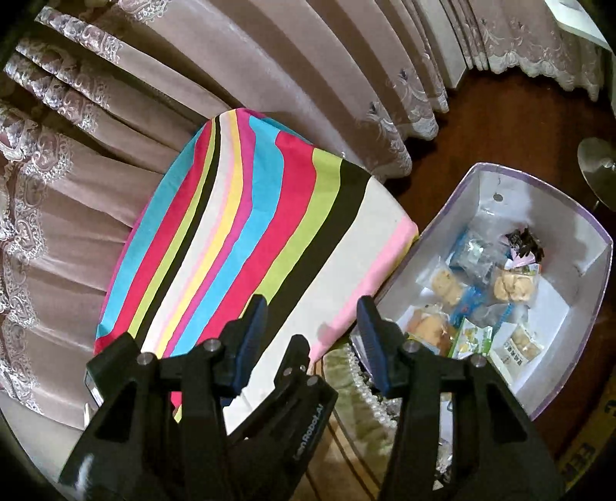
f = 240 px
The snacks at column 477, row 296 sits 10.7 inches from the camera.
The spot at column 467, row 104 sits 38.3 inches from the camera.
The spot at column 464, row 279 sits 11.8 inches from the camera.
The spot at column 340, row 140 sits 27.8 inches from the camera.
The spot at column 172, row 326 sits 19.3 inches from the camera.
The spot at column 209, row 347 sits 3.0 inches from the camera.
